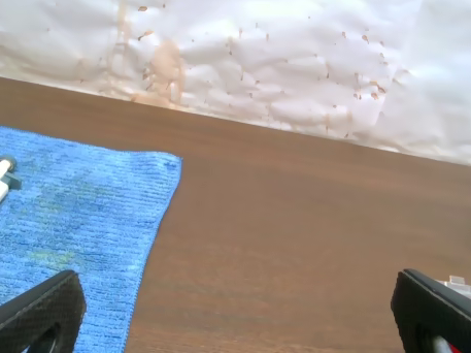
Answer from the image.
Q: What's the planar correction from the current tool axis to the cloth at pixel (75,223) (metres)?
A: Go 0.164 m left and 0.119 m down.
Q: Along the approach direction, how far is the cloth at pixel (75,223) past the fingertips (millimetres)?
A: Around 187 mm to go.
